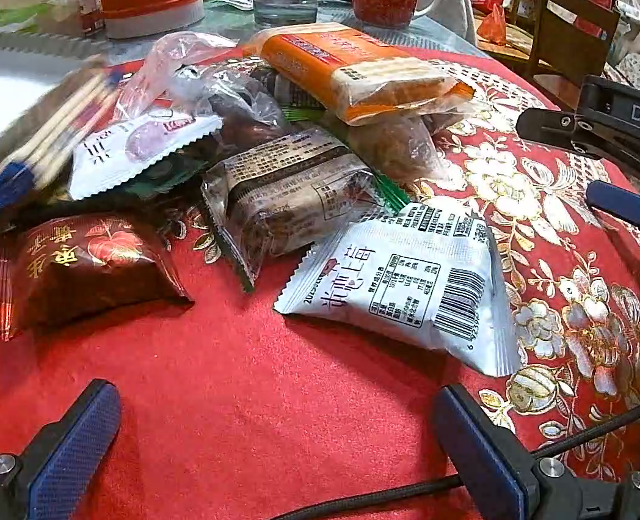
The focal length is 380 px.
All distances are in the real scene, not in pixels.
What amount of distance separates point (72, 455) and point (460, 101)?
0.693 feet

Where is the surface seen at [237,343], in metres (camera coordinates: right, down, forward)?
(-0.028, 0.028, 0.124)

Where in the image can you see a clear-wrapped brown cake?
[281,191]

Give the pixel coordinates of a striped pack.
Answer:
[36, 148]

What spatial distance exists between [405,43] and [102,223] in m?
0.381

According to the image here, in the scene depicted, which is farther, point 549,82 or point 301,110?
point 549,82

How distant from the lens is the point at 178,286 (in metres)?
0.128

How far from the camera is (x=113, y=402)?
95mm

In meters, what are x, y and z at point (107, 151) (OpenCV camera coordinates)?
(-0.087, -0.047, 0.134)

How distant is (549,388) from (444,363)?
0.159 ft

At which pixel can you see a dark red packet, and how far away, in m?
(87, 271), 0.107 m

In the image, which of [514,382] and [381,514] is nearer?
[381,514]

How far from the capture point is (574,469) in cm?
10.0

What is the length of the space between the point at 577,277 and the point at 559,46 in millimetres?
1658

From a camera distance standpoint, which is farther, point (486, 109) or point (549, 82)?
point (549, 82)

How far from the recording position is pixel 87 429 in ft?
0.250

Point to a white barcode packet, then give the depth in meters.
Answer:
(403, 276), 0.121 meters

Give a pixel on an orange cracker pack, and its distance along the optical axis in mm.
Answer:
(356, 63), 162 mm

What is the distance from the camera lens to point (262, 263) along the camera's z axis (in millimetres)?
139

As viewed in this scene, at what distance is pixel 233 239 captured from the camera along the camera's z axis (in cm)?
14.1

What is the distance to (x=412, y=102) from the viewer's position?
6.20 inches

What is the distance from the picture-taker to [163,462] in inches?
3.72
